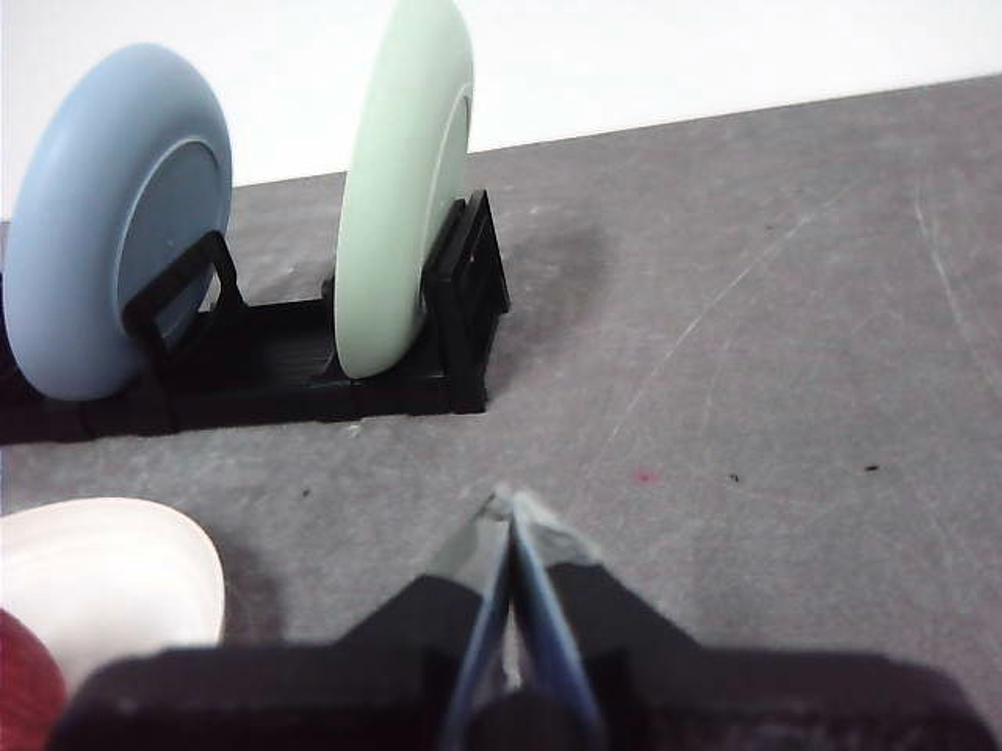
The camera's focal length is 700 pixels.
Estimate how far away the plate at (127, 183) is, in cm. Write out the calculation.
Real size ≈ 17.7 cm
Opposite edges: (20, 369), (198, 75)
Size in pixels = √((198 − 20)² + (369 − 75)²) = 344 px
Depth = focal length × real size / size in pixels = 700 × 17.7 / 344 = 36.0 cm
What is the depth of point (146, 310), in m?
0.38
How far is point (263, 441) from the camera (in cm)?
37.7
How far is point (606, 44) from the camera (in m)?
0.69
